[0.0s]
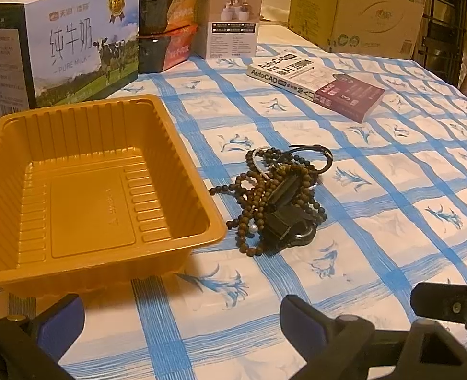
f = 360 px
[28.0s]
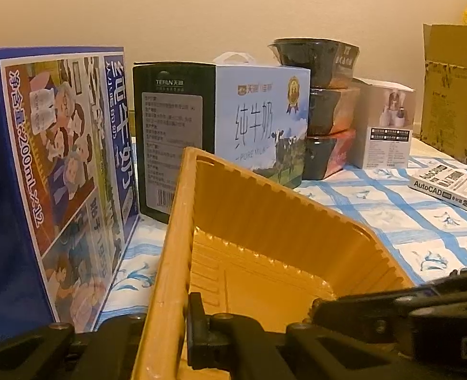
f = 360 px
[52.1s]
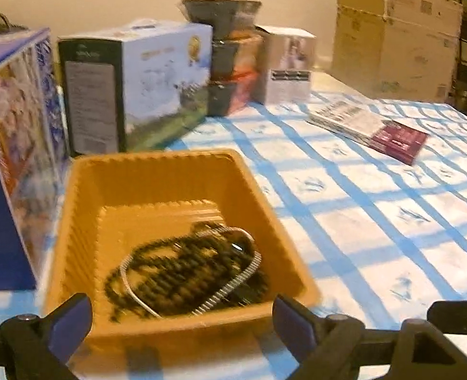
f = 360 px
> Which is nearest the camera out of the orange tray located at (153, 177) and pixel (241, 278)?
Pixel (241, 278) is nearer.
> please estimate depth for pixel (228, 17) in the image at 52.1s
The camera is 65cm from pixel (228, 17) in the image at 52.1s.
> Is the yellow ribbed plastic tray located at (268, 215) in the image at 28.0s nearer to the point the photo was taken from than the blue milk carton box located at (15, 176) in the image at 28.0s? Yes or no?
no
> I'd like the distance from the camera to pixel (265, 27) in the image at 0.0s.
It's 115cm away.
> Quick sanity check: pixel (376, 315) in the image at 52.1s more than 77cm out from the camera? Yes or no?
no
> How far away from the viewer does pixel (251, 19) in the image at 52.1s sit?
72cm.
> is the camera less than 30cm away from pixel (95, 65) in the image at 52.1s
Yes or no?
no
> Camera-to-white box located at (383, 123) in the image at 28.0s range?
It's roughly 71cm from the lens.
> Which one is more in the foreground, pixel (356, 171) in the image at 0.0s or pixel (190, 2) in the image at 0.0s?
That would be pixel (356, 171) in the image at 0.0s.
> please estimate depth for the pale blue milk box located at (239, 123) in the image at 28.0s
Roughly 41cm.
